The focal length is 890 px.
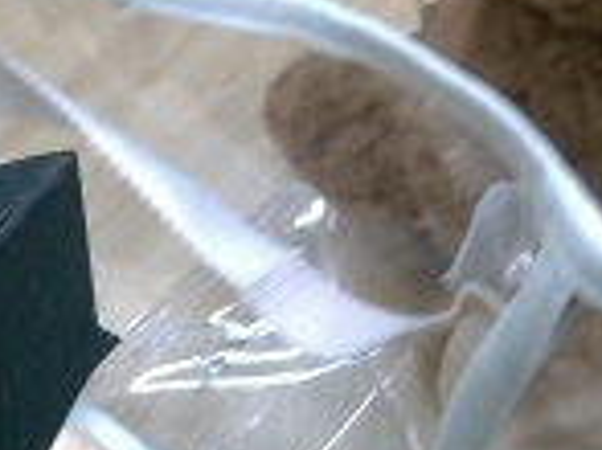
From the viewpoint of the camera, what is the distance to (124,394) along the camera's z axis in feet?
1.158

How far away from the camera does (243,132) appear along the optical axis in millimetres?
428

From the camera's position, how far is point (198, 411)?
344mm

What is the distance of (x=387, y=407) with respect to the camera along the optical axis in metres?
0.332

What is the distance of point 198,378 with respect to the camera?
352mm

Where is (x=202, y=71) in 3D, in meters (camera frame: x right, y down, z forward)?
(-0.049, -0.078, 0.457)

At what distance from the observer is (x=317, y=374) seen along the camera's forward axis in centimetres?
34.5

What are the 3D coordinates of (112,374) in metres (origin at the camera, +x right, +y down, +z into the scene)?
(-0.074, 0.060, 0.360)

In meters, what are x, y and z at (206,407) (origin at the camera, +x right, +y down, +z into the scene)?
(-0.035, 0.070, 0.344)

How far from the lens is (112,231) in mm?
404

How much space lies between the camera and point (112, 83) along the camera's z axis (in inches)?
18.18

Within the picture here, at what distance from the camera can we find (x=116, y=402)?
0.351 metres
